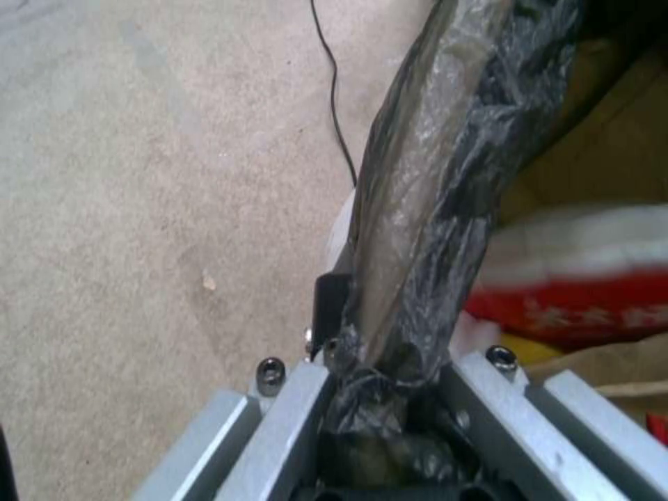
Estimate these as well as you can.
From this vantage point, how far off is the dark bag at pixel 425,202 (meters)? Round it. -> 0.09
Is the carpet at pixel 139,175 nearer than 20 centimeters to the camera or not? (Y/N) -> N.
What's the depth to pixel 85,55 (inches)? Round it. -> 25
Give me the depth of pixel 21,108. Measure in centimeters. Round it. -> 56
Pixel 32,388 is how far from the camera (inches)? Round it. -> 14
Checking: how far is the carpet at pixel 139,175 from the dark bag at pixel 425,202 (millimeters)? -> 509
